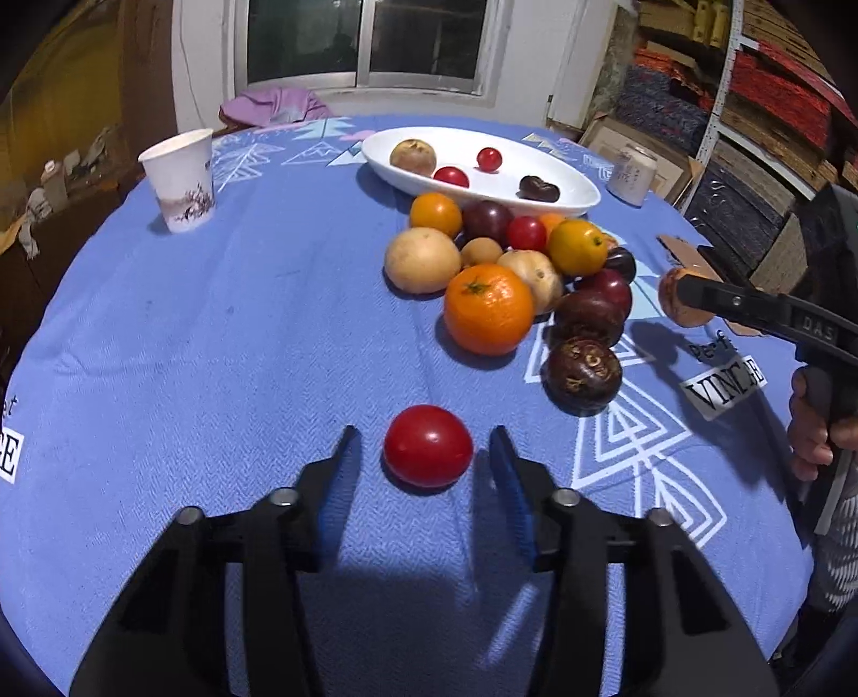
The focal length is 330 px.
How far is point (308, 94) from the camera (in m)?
0.790
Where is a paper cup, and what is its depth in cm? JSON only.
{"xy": [179, 179], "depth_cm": 19.0}
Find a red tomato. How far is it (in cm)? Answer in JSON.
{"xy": [428, 445], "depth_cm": 11.0}
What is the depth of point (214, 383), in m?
0.139
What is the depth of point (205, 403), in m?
0.131
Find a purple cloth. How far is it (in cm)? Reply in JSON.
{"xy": [278, 104], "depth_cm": 77.4}
